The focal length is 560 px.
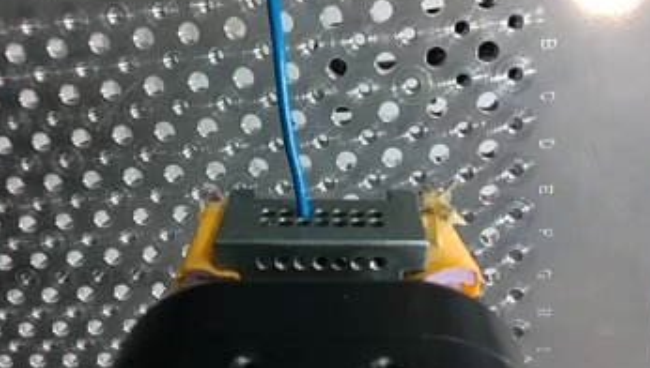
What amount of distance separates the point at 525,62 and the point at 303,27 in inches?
3.81

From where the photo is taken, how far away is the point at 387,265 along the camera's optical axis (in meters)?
0.110

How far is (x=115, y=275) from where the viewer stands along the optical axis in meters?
0.282

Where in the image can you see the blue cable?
(284, 98)

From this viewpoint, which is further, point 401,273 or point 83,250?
point 83,250

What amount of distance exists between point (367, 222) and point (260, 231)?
2.2 centimetres

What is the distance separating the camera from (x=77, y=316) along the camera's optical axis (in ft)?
0.960

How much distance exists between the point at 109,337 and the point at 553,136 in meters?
0.240

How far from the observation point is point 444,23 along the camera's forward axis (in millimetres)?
244

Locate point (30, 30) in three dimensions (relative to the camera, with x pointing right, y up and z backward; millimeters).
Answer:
(-128, 66, -248)

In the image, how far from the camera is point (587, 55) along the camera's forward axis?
0.789ft

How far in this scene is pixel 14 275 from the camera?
289 mm

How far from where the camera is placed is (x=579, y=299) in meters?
0.279

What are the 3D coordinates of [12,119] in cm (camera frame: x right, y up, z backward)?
(-14.5, 3.0, -26.3)

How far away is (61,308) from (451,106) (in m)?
0.221

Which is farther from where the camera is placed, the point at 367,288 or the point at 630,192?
the point at 630,192

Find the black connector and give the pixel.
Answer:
[314, 237]

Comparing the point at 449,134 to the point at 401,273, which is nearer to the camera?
the point at 401,273

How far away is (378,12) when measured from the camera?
246 mm
